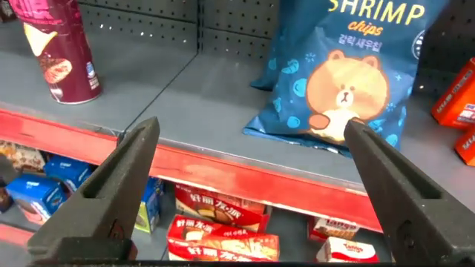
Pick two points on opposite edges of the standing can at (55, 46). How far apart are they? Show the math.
Physical span ≈ 6.1 cm
Opposite edges: (35, 56), (84, 34)
Span in pixels = √((84 − 35)² + (56 − 34)²) = 54 px
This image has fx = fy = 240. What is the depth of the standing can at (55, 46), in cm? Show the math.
Distance = focal length × physical span / span in pixels = 240 × 6.1 / 54 = 27.1 cm
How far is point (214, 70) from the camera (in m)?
0.453
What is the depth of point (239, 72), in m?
0.456
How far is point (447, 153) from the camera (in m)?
0.342
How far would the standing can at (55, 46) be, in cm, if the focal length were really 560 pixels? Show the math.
Distance = focal length × physical span / span in pixels = 560 × 6.1 / 54 = 63.3 cm
